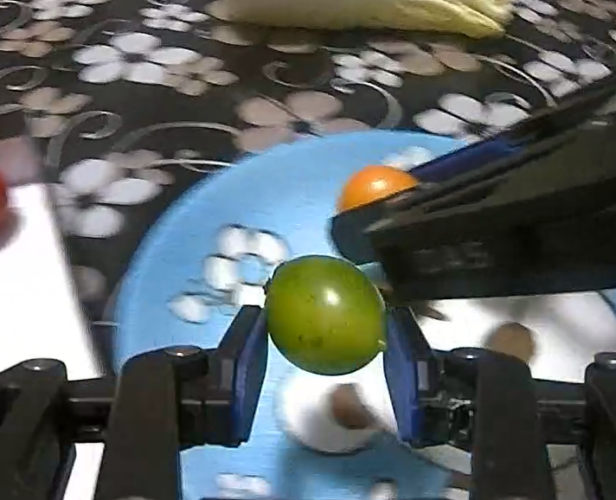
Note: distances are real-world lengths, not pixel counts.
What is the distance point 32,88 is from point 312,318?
305 millimetres

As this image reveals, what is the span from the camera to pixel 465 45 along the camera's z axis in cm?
43.3

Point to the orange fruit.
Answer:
(376,188)

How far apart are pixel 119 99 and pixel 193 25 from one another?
109 millimetres

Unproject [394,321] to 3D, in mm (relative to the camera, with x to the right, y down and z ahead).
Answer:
(19, 16, 141)

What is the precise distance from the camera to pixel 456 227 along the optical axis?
121 mm

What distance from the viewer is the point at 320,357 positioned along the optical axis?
146 millimetres

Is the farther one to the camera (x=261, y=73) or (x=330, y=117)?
(x=261, y=73)

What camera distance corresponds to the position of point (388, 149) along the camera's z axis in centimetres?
28.9

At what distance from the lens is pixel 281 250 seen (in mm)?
272

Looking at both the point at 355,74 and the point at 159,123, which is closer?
the point at 159,123

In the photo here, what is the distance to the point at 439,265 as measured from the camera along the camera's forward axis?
13.1 centimetres

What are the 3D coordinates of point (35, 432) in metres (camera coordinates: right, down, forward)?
(-0.036, 0.025, 0.080)

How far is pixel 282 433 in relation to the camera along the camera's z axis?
0.215 meters

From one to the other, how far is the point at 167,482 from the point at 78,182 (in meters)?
0.261

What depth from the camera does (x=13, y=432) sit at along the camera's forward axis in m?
0.078

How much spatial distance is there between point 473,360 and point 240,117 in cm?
27.2
